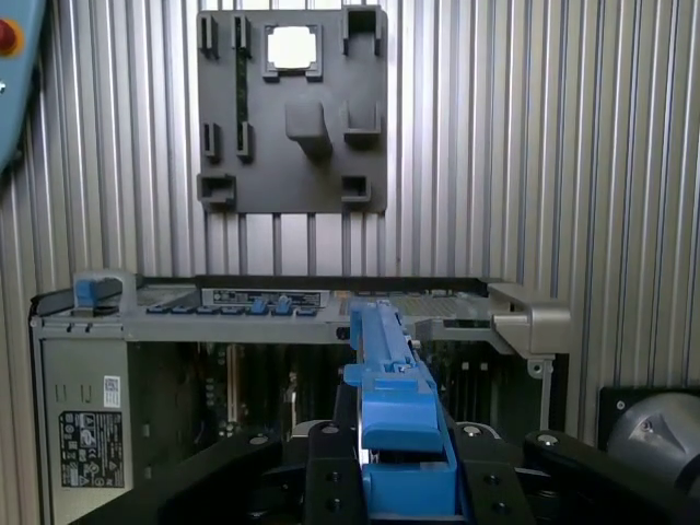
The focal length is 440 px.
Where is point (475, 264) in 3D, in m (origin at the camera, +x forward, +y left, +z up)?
(0.501, -0.145, 0.005)

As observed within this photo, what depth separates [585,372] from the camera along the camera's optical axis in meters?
0.52

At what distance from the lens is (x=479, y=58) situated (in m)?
0.49

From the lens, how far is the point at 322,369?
0.49 metres

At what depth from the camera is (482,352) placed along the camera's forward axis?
0.48m

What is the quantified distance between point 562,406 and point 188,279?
15.53 inches

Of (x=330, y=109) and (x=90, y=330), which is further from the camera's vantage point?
(x=330, y=109)

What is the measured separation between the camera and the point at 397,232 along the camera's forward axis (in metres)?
0.50

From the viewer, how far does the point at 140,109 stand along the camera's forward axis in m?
0.48

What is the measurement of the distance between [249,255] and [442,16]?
346 mm

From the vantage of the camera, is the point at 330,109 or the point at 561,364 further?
the point at 330,109

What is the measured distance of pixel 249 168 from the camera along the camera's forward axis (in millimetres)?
479

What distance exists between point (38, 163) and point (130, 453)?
1.139ft

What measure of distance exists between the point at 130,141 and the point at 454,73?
1.219 ft

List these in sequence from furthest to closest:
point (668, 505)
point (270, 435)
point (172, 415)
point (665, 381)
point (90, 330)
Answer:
point (665, 381)
point (172, 415)
point (90, 330)
point (270, 435)
point (668, 505)

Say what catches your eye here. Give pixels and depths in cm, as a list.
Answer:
- fixture plate [296,164]: 48.0 cm
- case [525,322]: 33.6 cm
- disk [388,383]: 12.3 cm

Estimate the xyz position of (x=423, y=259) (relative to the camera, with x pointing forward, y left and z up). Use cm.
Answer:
(50.0, -8.6, 1.0)

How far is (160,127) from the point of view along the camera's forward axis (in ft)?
1.58
